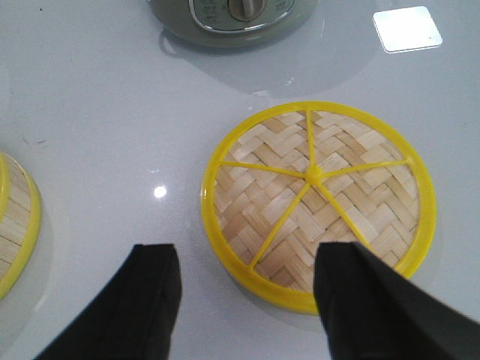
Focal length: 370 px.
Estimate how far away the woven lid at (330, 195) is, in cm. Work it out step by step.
Physical size ≈ 21.6 cm
Edges: (211, 242), (420, 160)
Apparent size = √((420 - 211)² + (242 - 160)²) = 225 px
Depth = focal length × physical size / apparent size = 370 × 21.6 / 225 = 35.5 cm
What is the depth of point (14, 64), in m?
0.523
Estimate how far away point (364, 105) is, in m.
0.426
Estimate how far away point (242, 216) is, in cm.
34.1
